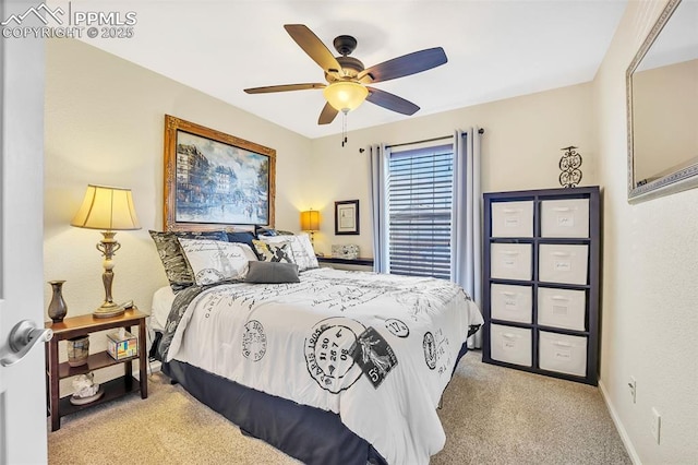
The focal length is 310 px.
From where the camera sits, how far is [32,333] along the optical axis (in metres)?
0.61

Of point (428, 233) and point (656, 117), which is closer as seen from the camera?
point (656, 117)

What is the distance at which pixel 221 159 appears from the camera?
3.27m

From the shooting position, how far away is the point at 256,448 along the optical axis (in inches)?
67.8

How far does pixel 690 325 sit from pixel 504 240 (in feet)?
5.98

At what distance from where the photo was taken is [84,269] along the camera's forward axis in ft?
7.55

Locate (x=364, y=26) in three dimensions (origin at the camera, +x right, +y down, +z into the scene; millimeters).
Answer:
(108, -1398, 2102)

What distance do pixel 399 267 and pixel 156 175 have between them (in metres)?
2.83

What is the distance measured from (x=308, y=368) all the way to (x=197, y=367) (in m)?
1.03

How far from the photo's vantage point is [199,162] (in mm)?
3053

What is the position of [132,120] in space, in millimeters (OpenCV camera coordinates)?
(-1808, -934, 2582)

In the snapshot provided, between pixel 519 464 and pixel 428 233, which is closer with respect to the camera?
pixel 519 464

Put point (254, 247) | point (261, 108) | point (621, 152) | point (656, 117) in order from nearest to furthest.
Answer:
point (656, 117)
point (621, 152)
point (254, 247)
point (261, 108)

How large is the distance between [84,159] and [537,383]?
394cm

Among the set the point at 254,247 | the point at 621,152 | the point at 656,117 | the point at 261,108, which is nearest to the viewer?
the point at 656,117

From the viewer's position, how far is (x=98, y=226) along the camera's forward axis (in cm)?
209

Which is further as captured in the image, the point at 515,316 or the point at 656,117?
the point at 515,316

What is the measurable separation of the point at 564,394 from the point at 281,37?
11.1ft

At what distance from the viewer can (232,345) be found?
186 centimetres

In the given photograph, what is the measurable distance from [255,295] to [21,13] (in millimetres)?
1664

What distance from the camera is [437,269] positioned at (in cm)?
370

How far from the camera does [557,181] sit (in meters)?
3.01

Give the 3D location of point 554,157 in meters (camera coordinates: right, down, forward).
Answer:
(2.01, -0.73, 3.02)
